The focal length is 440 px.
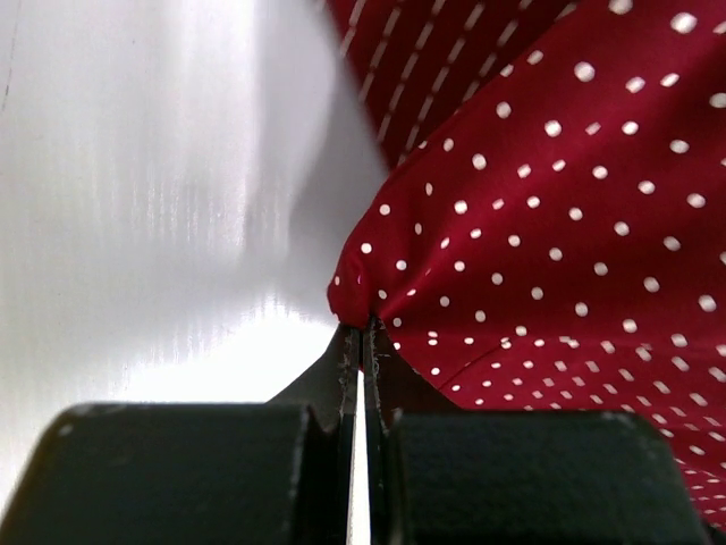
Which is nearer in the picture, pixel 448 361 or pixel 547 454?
pixel 547 454

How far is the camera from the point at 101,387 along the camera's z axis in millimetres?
144

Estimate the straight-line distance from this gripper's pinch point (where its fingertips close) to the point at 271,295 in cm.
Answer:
3.8

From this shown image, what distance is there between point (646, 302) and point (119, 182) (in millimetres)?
181

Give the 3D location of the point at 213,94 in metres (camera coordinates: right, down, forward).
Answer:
(-0.048, -0.057, 0.138)

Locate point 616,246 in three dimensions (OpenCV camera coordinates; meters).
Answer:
(0.088, -0.009, 0.153)

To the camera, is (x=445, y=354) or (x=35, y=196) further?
(x=445, y=354)

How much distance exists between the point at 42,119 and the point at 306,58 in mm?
81

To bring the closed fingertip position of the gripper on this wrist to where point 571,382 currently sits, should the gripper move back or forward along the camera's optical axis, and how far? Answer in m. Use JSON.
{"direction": "forward", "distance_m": 0.032}

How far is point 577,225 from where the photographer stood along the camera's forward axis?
151 mm

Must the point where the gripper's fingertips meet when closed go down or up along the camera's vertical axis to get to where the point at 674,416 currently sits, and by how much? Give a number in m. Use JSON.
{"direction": "down", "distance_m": 0.042}

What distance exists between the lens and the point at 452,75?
0.15 metres

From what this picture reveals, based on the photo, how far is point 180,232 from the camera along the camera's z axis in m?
0.14

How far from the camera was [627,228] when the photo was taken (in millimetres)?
150

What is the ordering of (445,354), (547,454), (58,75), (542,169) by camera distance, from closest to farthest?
(547,454), (58,75), (542,169), (445,354)

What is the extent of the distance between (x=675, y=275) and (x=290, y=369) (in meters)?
0.14

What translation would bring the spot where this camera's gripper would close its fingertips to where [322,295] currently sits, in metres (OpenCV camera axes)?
(-0.015, -0.009, 0.026)

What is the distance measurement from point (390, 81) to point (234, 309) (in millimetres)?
98

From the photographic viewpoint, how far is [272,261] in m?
0.16

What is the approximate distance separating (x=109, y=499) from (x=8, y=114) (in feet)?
0.41

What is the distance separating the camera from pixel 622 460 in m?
0.03

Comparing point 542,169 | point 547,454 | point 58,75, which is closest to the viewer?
point 547,454

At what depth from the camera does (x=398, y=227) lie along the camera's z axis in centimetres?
14.6

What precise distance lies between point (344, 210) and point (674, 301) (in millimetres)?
124

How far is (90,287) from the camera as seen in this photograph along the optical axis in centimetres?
13.4

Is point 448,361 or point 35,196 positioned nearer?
point 35,196

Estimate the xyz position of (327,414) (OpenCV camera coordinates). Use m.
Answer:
(-0.006, 0.023, 0.072)
